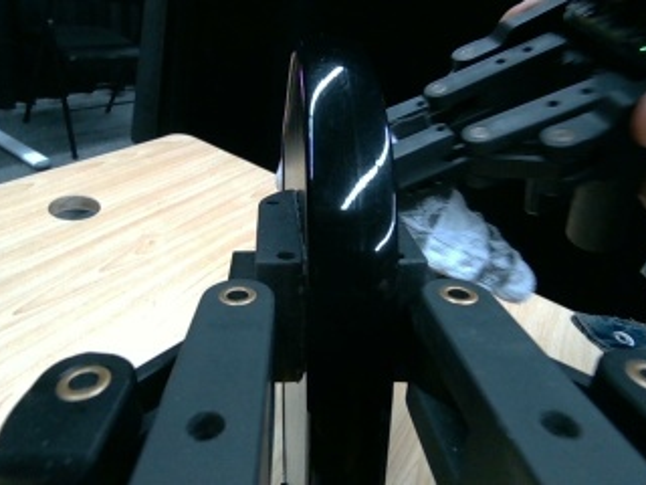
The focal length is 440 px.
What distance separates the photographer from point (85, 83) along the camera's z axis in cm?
234.4

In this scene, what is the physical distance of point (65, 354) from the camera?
0.968 feet

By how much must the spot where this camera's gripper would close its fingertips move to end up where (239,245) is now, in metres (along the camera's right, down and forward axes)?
(-0.084, 0.008, 0.344)

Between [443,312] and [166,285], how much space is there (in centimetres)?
34.2

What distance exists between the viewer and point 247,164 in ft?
2.036

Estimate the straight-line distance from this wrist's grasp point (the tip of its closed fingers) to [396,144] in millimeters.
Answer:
56

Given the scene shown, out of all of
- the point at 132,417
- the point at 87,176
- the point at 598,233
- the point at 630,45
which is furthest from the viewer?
the point at 87,176

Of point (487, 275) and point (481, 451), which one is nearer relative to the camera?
point (481, 451)

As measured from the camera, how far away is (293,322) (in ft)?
0.280

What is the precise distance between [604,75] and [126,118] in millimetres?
2452

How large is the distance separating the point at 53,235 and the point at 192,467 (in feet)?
1.401

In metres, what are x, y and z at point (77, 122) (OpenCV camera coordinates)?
(-1.216, -0.597, 2.077)

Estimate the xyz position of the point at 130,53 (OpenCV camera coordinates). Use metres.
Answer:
(-0.802, -0.785, 1.758)

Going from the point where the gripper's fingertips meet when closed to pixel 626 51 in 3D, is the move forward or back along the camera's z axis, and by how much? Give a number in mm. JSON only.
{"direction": "forward", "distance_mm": 30}

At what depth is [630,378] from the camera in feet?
0.203

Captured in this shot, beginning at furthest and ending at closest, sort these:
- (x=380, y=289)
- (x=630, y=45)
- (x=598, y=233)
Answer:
(x=598, y=233) > (x=630, y=45) > (x=380, y=289)

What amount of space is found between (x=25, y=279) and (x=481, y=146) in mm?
363

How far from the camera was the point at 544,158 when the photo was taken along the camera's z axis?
0.439 ft

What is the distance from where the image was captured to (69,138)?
176.6cm

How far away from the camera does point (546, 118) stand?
0.136 m

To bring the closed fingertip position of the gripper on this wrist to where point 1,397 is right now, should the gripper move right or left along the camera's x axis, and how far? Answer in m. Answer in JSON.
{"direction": "left", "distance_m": 0.198}

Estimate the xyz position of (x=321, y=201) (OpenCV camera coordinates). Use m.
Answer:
(0.000, -0.007, 0.077)

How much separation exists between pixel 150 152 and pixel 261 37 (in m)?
0.854

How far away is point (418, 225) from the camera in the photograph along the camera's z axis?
161 mm

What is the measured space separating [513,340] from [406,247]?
0.093 feet

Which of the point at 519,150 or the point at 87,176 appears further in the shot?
the point at 87,176

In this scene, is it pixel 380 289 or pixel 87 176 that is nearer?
pixel 380 289
